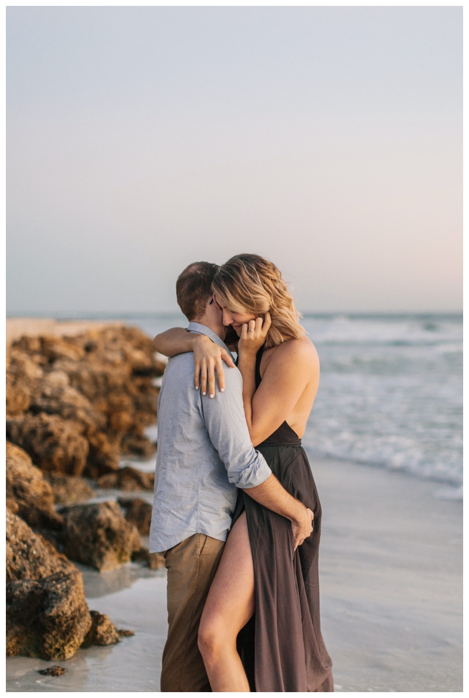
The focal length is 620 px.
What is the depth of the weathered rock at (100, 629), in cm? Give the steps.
Edge pixels: (84, 638), (119, 638)
Actual size ≈ 22.4 cm
Size in the image = 119 - 84 = 35 px
Distance from the camera = focal length × actual size / size in the image = 620 × 22.4 / 35 = 396.8 cm
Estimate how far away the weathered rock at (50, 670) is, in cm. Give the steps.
Edge pixels: (38, 671), (66, 670)
Actual size ≈ 16.1 cm
Size in the image = √((66 - 38)² + (671 - 670)²) = 28 px
Distance from the camera = focal length × actual size / size in the image = 620 × 16.1 / 28 = 356.5 cm
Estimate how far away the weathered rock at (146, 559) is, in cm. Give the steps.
Edge pixels: (133, 552), (164, 565)
Actual size ≈ 28.3 cm
Size in the image = √((164 - 133)² + (565 - 552)²) = 34 px
Distance from the camera = focal length × actual size / size in the image = 620 × 28.3 / 34 = 516.1 cm
